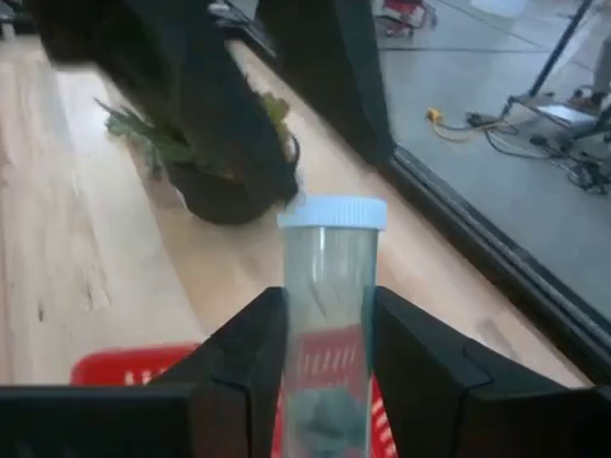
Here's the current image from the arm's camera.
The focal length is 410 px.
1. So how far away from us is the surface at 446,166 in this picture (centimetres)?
It's about 260.6 centimetres away.
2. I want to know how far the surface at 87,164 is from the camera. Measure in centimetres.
Close to 34.5 centimetres.
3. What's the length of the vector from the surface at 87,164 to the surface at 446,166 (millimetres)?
roughly 2517 millimetres
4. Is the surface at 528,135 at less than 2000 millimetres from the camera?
No.
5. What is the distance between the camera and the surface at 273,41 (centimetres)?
The surface at 273,41 sits about 13.3 centimetres away.
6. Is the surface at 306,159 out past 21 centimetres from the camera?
Yes.
